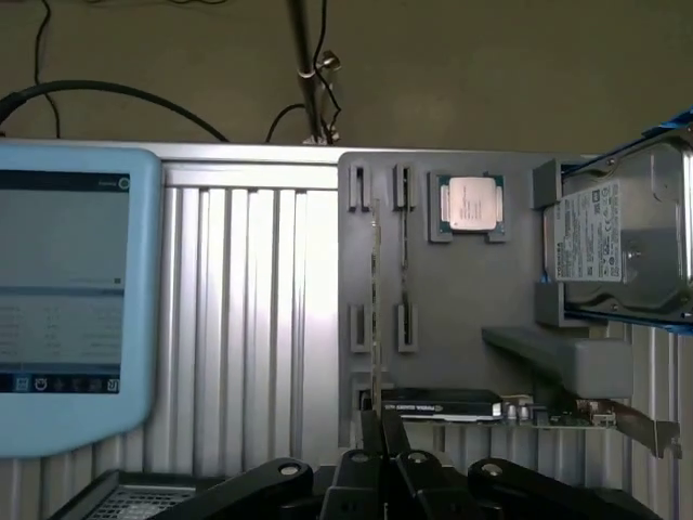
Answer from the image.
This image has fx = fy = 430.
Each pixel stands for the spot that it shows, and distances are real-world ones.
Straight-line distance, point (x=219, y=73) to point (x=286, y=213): 1.034 meters.
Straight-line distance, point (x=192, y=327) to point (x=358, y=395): 0.146 meters.
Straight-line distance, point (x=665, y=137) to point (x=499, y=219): 0.128 meters.
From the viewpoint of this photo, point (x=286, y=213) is 0.354 meters away.
